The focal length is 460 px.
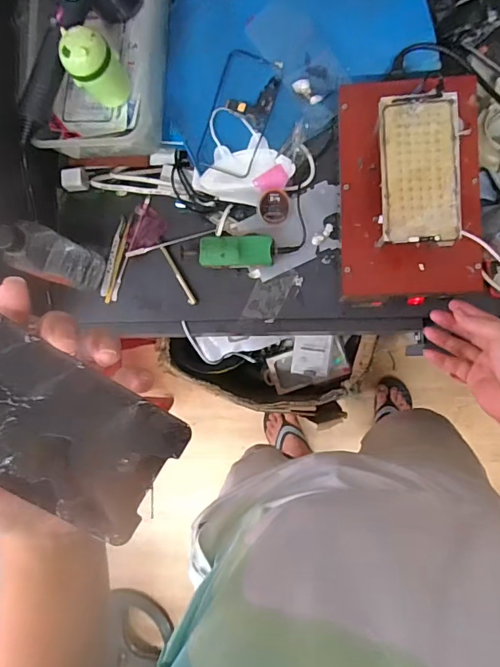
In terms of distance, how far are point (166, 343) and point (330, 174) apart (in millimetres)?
634

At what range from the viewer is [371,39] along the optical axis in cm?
58.2

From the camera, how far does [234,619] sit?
0.894 feet

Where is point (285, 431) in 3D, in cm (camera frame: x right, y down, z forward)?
(10.4, 28.9, 135.3)

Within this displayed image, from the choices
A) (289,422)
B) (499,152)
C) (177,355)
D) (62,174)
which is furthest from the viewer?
(289,422)

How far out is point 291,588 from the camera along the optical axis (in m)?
0.29

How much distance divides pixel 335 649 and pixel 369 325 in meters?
0.44

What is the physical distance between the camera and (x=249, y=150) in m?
0.61

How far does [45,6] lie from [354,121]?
40.0 cm

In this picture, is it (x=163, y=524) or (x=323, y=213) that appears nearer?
(x=323, y=213)

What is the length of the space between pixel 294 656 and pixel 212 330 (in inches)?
18.76

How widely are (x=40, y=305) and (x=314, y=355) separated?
0.75 meters

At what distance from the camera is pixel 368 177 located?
1.800 ft

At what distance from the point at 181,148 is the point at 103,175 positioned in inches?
4.99

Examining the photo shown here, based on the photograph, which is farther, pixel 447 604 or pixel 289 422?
pixel 289 422

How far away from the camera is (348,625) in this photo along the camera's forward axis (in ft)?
0.83

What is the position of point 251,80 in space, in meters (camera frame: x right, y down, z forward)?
(0.003, -0.323, 0.587)

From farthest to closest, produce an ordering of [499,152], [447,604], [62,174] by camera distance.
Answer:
1. [62,174]
2. [499,152]
3. [447,604]

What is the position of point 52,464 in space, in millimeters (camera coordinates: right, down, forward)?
(-99, 65, 229)

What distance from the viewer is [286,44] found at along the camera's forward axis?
1.905ft

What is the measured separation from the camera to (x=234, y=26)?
0.57 meters

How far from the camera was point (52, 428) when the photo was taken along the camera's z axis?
0.754 feet
